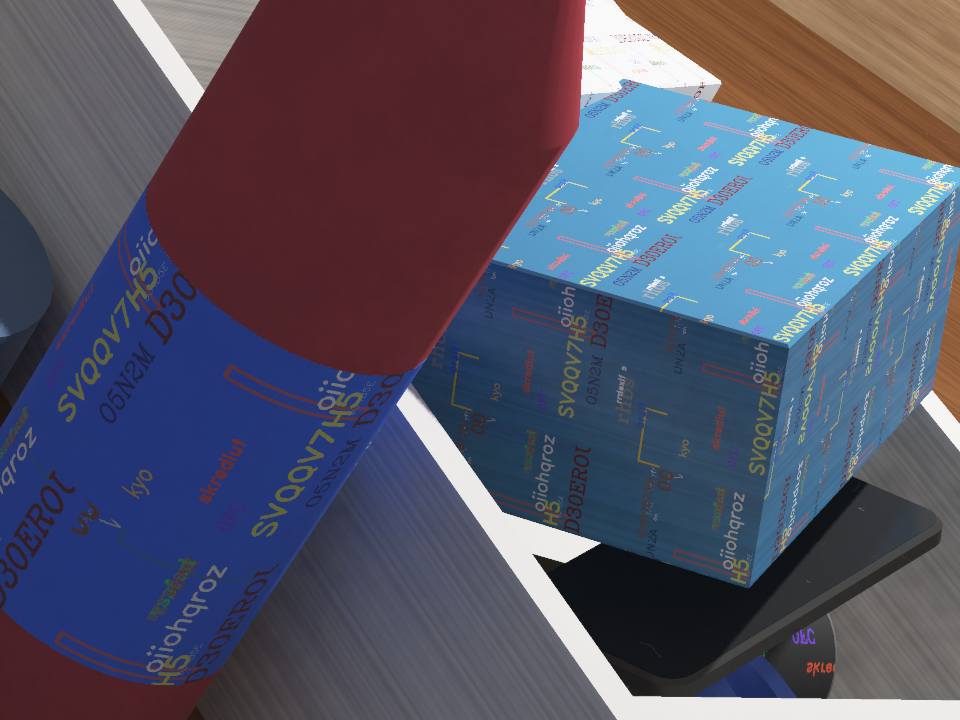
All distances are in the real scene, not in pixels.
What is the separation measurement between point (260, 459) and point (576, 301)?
0.120 meters

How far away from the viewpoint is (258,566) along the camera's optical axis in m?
1.071

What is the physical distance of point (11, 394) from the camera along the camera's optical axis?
1235mm

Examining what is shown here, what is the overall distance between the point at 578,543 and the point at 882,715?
25.1 centimetres

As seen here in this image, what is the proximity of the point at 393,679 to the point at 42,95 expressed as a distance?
24.5cm

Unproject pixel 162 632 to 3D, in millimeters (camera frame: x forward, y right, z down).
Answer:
(1072, -86, 74)

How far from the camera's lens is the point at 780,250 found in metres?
1.154

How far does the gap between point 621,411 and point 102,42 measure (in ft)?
0.700

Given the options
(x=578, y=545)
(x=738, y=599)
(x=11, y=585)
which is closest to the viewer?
(x=11, y=585)

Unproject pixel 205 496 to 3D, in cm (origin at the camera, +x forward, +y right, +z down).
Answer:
(104.7, -7.3, 3.6)

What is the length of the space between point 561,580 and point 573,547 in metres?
0.168

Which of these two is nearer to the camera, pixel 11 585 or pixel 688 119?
pixel 11 585

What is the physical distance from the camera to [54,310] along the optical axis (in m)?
1.222

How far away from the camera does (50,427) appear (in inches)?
41.74

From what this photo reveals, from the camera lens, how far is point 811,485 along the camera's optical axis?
1.156 metres

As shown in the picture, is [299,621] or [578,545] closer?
[299,621]

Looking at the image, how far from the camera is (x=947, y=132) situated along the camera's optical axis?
184.2cm

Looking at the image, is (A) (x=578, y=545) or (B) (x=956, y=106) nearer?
(A) (x=578, y=545)

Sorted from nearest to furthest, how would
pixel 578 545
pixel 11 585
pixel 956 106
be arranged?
pixel 11 585
pixel 578 545
pixel 956 106

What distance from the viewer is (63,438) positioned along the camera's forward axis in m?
1.056

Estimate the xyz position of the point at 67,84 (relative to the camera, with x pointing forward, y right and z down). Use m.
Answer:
(1.225, -0.128, -0.085)

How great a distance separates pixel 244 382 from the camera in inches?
40.49
